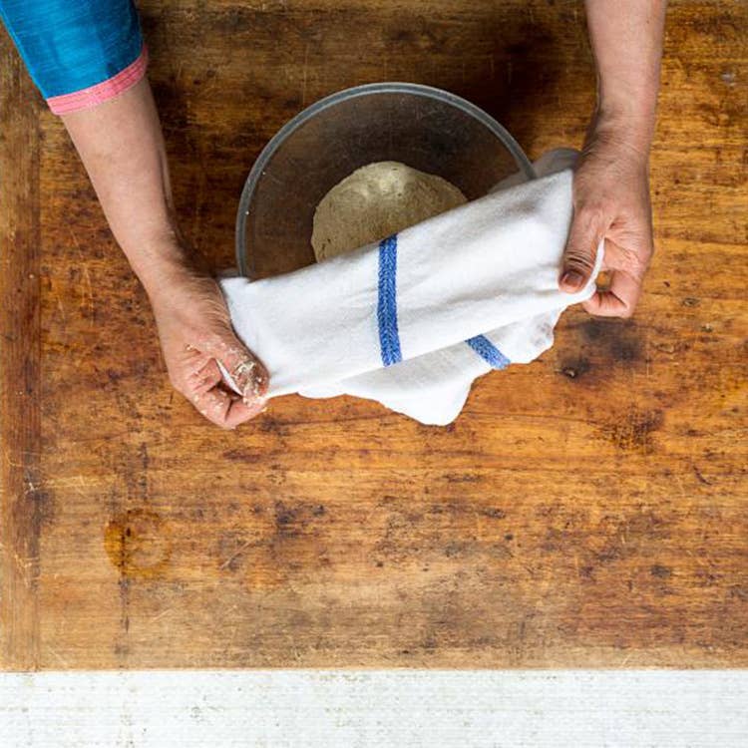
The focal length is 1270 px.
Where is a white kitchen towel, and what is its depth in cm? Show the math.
Location: (418, 300)
Endpoints: (259, 357), (600, 252)
Size in pixels = sqrt((600 - 259)^2 + (357 - 252)^2) = 357 px
Real size ≈ 31.1 cm
Depth = focal length * real size / size in pixels = 1270 * 31.1 / 357 = 110.6 cm
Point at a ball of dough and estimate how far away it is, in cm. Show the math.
Location: (377, 206)
Endpoints: (313, 230), (449, 183)
Size in pixels = sqrt((449 - 313)^2 + (230 - 183)^2) = 144 px
Real size ≈ 13.5 cm
Depth = focal length * real size / size in pixels = 1270 * 13.5 / 144 = 119.1 cm
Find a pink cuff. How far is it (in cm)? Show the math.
Location: (101, 89)
Endpoints: (53, 112), (147, 66)
Size in pixels = sqrt((147 - 53)^2 + (112 - 66)^2) = 105 px
Real size ≈ 8.9 cm
Depth = focal length * real size / size in pixels = 1270 * 8.9 / 105 = 107.6 cm
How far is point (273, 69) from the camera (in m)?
1.299
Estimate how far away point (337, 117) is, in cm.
123.7
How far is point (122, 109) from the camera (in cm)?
110.8
